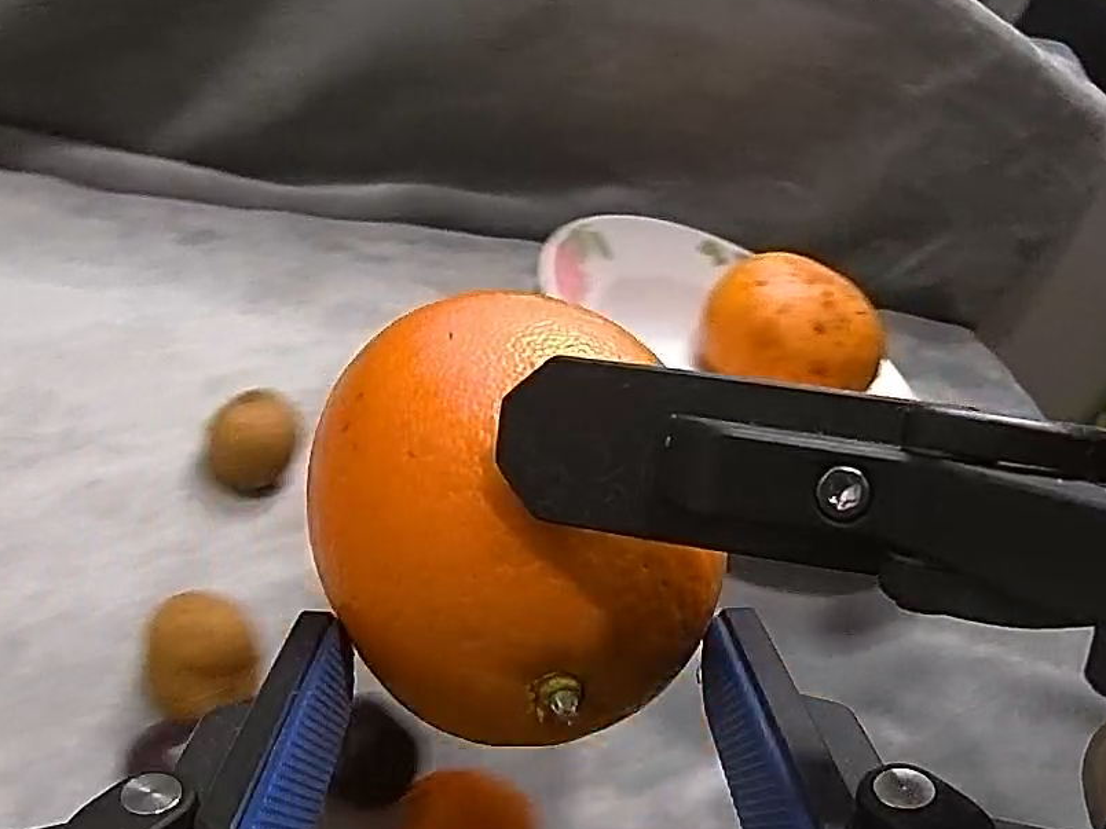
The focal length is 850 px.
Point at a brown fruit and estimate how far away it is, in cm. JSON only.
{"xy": [252, 435], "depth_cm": 20.5}
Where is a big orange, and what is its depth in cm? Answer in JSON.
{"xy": [512, 627], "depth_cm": 10.0}
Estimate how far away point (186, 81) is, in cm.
28.4
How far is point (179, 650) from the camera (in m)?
0.153
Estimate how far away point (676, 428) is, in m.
0.084
